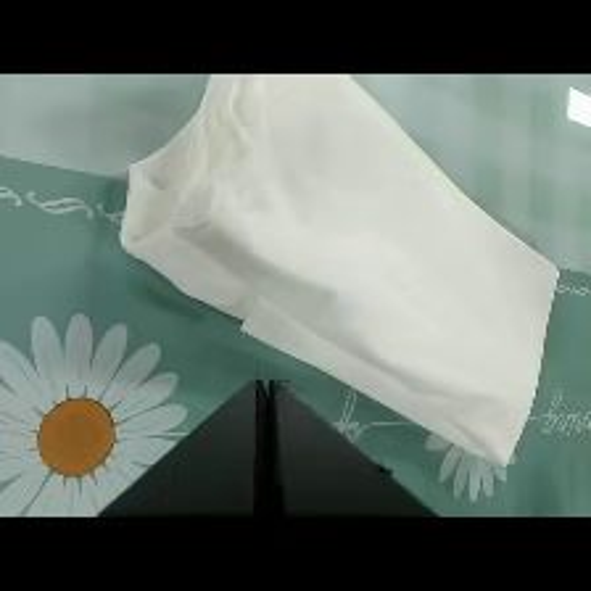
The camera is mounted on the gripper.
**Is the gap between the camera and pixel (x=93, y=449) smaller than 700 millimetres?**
Yep.

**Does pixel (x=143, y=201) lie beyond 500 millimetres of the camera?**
Nope.

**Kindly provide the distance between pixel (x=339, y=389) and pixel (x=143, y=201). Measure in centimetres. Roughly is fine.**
~17 centimetres.

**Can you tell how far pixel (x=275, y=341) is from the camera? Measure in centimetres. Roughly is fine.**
~38 centimetres.

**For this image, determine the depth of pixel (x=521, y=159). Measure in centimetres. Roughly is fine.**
~54 centimetres.

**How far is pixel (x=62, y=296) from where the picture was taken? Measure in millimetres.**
~308 millimetres.

